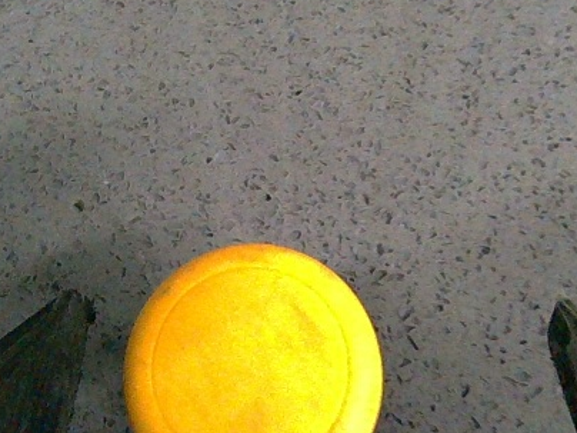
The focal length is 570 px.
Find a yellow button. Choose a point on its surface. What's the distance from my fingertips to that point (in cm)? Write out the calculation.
Where the fingertips would meet: at (310, 313), depth ≈ 10.2 cm
Yellow button: at (254, 379), depth ≈ 7.7 cm
Forward = object depth - fingertip depth = 7.7 - 10.2 = -2.5 cm
Right of the fingertips ≈ -1.0 cm
Down from the fingertips ≈ 0.4 cm
Distance = √(forward² + right² + down²) = √((-2.5)² + (-1.0)² + 0.4²) = 2.7 cm
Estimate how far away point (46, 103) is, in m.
0.193
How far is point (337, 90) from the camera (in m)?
0.188
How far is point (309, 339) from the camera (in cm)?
8.0
